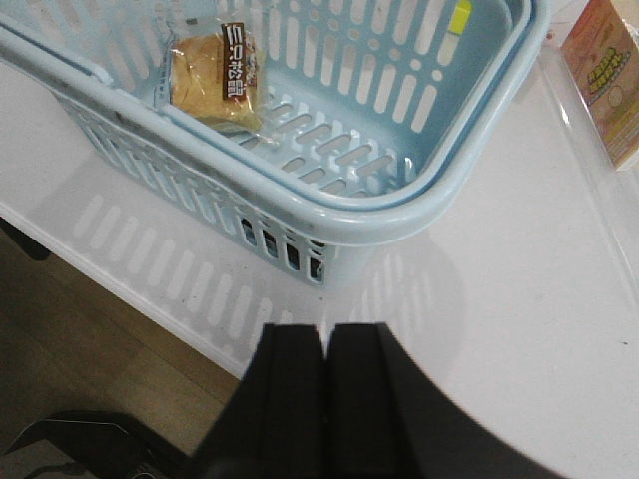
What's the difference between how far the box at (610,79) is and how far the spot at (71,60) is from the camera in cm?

Approximately 20.5 cm.

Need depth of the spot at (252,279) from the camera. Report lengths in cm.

Approximately 39.7 cm.

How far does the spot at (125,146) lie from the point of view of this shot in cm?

Approximately 34.3 cm.

